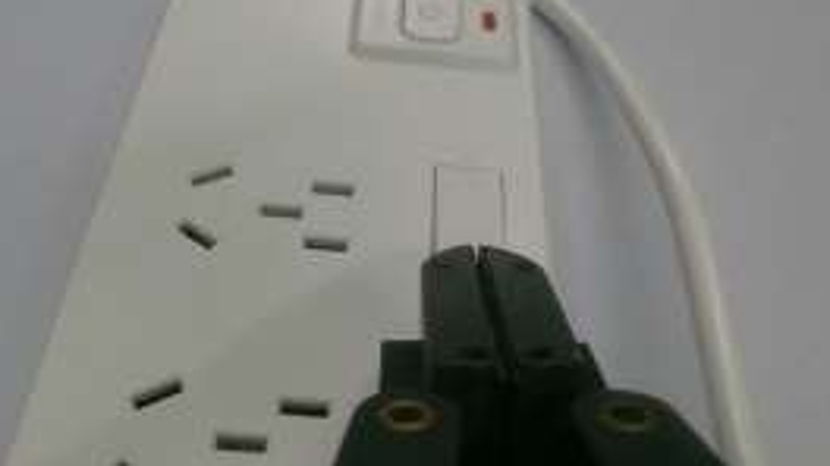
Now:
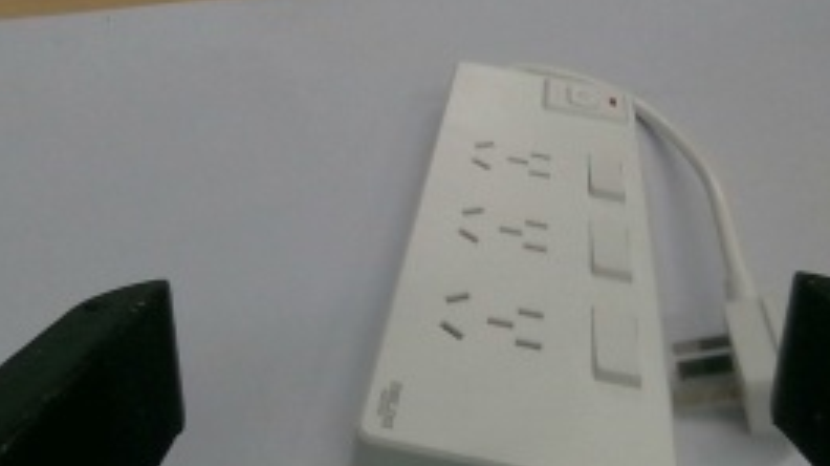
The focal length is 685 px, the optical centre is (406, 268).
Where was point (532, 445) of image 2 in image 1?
out of view
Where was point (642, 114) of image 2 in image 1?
[551, 18]
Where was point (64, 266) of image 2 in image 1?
out of view
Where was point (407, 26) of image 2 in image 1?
out of view
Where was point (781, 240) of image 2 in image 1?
[797, 270]
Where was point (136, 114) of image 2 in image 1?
out of view
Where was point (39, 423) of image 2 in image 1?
on the gripper
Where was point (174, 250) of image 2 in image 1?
out of view
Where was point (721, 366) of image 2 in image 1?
out of view
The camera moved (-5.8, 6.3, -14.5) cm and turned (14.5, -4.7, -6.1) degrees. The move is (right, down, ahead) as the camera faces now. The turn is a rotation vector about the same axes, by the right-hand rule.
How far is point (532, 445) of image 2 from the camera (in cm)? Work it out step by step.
In image 1: out of view, so can't triangulate
Depth ≈ 18.2 cm
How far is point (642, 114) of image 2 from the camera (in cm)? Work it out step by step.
In image 1: (551, 18)
Lens distortion: small
Without the rotation = (551, 18) rotated by (-14.5, 4.7, 6.1) degrees = (618, 217)
Parallax in y = 217 − 114 = 103 px
Pixels from centre = 217 − 268 = -51 px
Depth = (focal length × move down − pixels from centre × move ahead) / parallax = (685 × 6.3 − (-51) × (-14.5)) / 103 = (4315.5 − 739.5) / 103 = 3576 / 103 = 34.7 cm
